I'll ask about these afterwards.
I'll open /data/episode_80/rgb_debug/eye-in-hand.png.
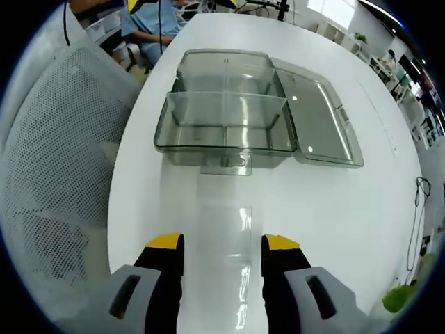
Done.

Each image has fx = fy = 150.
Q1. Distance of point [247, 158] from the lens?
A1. 10.8 cm or so.

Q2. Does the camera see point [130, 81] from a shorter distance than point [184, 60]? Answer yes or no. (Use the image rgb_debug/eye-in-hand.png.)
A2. no

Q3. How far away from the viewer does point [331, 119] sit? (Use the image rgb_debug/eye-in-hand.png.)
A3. It's 15.1 cm away.

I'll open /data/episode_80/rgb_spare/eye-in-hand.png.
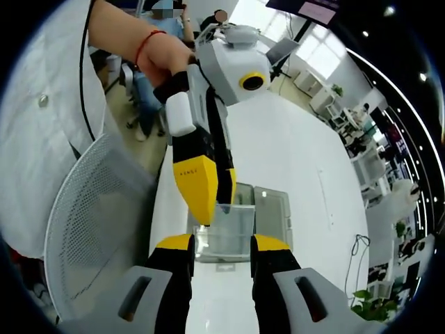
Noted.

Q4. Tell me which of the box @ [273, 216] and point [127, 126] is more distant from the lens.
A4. I'd go with point [127, 126].

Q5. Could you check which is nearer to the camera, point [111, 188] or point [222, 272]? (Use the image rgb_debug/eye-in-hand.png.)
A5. Point [222, 272] is the nearer one.

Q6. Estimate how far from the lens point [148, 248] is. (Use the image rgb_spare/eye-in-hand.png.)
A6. About 23.1 cm from the camera.

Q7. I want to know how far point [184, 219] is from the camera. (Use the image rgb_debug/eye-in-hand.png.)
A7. I'd say 13.1 cm.

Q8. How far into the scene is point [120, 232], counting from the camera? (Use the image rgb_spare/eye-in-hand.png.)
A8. Its depth is about 18.7 cm.

